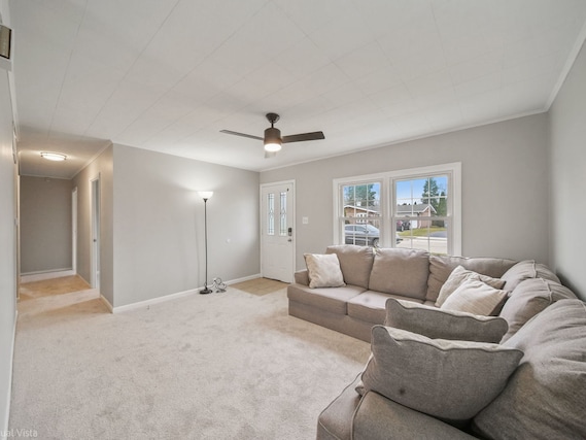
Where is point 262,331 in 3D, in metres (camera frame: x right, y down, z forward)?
(-0.37, 1.32, 2.91)

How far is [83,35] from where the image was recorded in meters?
1.55

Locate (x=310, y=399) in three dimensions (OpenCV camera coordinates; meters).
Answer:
(0.13, 1.35, 1.85)

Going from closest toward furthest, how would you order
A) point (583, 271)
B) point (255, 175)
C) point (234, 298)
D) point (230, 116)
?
point (583, 271), point (230, 116), point (234, 298), point (255, 175)

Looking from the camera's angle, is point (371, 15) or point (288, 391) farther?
point (288, 391)

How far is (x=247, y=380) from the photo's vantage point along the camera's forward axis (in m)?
2.05

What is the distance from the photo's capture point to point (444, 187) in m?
3.33

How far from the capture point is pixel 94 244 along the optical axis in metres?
4.72

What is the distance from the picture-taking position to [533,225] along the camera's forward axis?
8.88ft

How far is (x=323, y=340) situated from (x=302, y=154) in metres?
2.96

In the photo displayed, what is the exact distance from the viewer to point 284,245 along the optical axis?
5.23m

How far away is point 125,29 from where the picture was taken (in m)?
1.49

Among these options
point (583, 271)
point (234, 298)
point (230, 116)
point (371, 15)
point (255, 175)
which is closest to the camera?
point (371, 15)

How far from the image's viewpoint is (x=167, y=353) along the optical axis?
8.07 feet

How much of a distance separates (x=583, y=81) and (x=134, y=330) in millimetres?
4675

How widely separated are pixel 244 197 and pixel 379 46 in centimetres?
415

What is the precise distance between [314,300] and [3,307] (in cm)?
257

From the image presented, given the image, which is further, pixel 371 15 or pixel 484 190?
pixel 484 190

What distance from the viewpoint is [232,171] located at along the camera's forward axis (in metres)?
5.15

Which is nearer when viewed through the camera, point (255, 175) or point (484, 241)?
point (484, 241)

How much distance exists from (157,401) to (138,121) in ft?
9.18

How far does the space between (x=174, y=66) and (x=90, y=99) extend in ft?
3.81

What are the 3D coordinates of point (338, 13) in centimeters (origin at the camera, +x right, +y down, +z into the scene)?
(26, -117, 139)
